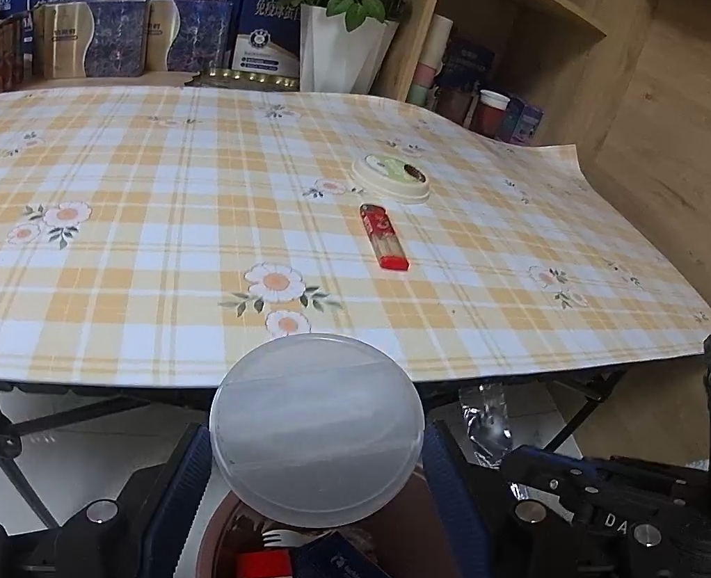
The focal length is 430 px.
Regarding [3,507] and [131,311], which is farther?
[3,507]

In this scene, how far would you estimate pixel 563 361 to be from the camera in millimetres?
301

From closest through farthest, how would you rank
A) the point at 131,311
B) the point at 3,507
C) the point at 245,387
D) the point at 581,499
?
the point at 245,387
the point at 581,499
the point at 131,311
the point at 3,507

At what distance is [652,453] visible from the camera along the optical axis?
2.272 feet

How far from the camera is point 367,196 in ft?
1.349

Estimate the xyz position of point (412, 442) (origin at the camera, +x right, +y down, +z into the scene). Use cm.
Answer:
(1.8, 4.6, 12.3)

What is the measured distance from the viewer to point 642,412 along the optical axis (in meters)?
0.739

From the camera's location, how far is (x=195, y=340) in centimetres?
21.7

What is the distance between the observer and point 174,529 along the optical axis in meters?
0.073

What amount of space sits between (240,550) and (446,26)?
34.17 inches

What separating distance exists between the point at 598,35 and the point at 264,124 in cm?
77.4

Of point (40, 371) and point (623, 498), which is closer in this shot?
point (623, 498)

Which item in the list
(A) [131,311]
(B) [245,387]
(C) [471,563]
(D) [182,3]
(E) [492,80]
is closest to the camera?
(C) [471,563]

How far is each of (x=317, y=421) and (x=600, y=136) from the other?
102.9 centimetres

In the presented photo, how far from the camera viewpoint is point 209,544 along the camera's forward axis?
262 millimetres

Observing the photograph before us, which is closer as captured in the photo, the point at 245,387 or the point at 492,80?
the point at 245,387

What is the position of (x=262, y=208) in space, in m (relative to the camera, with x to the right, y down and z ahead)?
(-0.075, -0.067, 0.341)

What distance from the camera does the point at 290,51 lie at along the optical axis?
84.7cm

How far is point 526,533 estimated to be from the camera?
2.61 inches

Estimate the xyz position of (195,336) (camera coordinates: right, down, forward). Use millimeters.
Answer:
(-86, 25, 219)

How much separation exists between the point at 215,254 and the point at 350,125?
0.391 meters

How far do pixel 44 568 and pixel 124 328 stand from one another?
174mm

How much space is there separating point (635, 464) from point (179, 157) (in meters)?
0.455
